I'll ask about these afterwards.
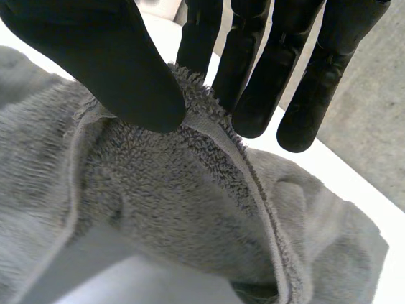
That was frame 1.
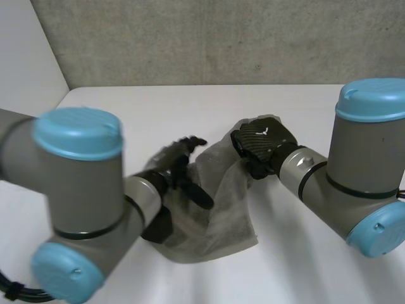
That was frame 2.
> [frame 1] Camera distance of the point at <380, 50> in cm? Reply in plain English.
The point at <380, 50> is at a depth of 55.6 centimetres.
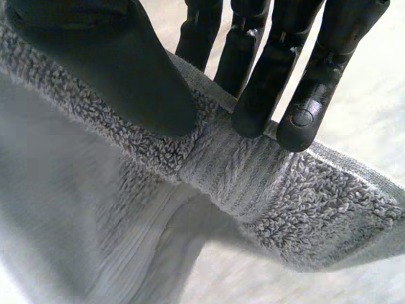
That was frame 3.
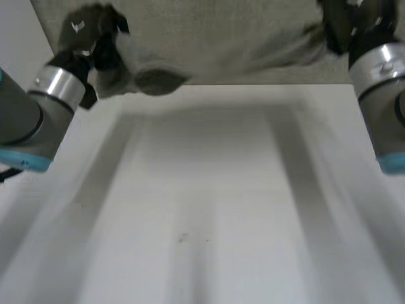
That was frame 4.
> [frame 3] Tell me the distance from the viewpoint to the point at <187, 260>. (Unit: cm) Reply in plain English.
The z-distance from the camera to the point at <187, 260> is 56.3 centimetres.
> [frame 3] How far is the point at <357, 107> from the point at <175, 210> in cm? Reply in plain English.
The segment joining the point at <357, 107> and the point at <175, 210> has a length of 46.7 centimetres.
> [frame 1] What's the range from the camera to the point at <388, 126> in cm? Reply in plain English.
From where the picture was taken, the point at <388, 126> is about 56.5 centimetres away.
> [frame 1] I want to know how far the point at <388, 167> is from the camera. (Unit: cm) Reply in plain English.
From the lens, the point at <388, 167> is about 57.4 centimetres away.
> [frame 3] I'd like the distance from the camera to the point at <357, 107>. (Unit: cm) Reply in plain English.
The point at <357, 107> sits 63.0 centimetres from the camera.
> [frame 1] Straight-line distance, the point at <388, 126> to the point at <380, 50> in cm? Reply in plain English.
The distance from the point at <388, 126> to the point at <380, 50> is 15.5 centimetres.
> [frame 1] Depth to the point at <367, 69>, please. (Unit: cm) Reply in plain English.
The point at <367, 69> has a depth from the camera of 57.6 centimetres.
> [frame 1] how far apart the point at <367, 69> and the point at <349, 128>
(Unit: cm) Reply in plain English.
Taking depth into account, the point at <367, 69> and the point at <349, 128> are 12.7 centimetres apart.
